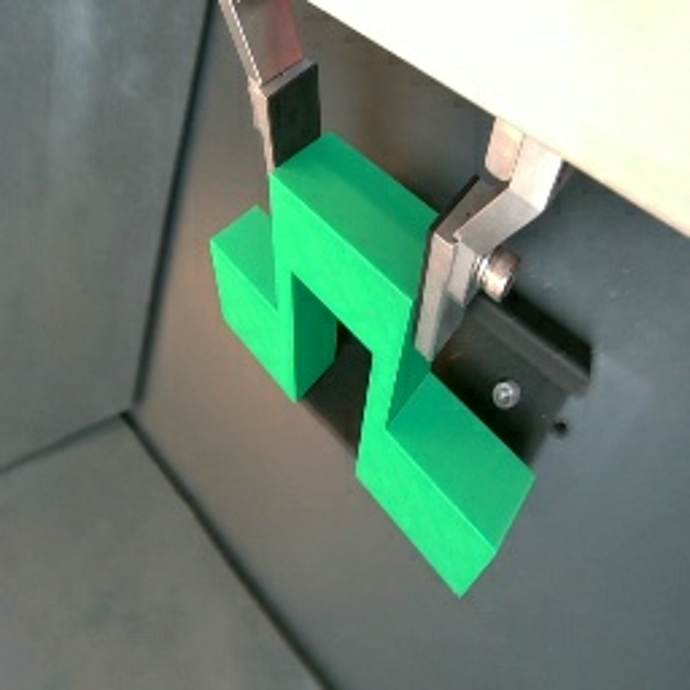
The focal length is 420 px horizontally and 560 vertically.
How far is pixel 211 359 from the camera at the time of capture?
31.1 cm

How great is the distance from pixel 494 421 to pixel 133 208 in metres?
0.262

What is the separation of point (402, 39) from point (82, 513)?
1.235 feet

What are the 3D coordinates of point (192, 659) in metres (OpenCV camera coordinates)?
(-0.103, 0.168, 0.297)

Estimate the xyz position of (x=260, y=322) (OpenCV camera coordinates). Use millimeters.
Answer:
(-38, -8, 205)

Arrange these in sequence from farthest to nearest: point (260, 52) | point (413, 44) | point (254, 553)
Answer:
1. point (254, 553)
2. point (260, 52)
3. point (413, 44)

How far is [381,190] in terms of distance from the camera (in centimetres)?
14.5

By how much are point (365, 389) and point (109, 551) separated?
24.7cm

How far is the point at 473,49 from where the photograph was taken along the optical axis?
7.0 centimetres

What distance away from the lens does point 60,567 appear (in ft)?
1.080

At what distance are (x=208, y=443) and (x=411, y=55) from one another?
0.287 m

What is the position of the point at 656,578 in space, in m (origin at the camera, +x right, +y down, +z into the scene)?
(0.139, 0.076, 0.181)

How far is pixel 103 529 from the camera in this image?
33.8 cm

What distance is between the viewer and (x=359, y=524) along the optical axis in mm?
260

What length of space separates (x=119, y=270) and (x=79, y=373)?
8.0 centimetres

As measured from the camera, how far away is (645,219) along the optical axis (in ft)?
0.549

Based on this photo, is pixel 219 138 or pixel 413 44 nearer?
pixel 413 44

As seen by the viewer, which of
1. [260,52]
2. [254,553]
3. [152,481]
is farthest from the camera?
[152,481]

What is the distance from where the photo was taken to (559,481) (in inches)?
7.74

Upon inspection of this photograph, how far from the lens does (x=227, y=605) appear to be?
30.8cm

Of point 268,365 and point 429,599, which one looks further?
point 429,599

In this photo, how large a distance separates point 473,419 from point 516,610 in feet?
0.329

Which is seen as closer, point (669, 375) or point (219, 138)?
point (669, 375)
